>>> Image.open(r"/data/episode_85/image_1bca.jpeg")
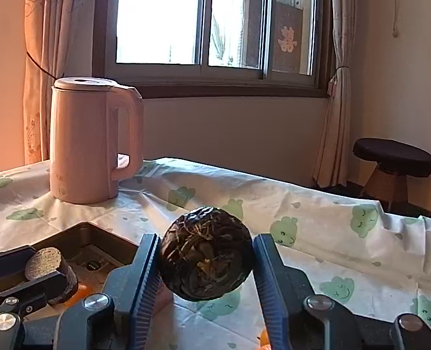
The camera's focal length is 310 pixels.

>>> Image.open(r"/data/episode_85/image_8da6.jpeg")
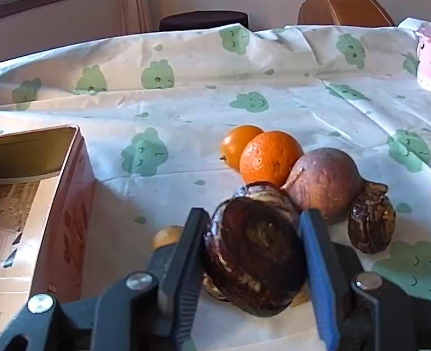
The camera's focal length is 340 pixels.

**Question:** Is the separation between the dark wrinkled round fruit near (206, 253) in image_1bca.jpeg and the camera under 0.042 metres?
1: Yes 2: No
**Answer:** 2

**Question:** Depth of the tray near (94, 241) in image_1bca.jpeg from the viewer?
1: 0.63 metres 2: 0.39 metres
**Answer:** 2

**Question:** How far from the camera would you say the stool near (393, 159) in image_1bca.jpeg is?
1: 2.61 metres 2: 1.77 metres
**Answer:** 2

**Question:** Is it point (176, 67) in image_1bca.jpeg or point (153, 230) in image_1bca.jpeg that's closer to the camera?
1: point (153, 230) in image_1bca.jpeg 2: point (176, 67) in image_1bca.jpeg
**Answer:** 1

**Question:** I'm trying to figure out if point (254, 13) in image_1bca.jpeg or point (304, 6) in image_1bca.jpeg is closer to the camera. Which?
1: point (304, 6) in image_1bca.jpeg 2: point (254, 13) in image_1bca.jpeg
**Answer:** 2

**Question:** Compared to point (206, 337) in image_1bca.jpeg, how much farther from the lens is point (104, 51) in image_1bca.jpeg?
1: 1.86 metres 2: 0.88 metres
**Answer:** 2

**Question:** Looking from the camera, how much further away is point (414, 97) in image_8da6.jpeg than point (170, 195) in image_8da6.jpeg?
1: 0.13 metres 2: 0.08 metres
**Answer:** 1

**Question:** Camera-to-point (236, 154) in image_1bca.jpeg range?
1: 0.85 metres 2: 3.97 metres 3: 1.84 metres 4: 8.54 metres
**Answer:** 3

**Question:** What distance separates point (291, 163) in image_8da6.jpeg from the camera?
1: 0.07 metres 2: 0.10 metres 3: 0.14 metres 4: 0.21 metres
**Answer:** 4

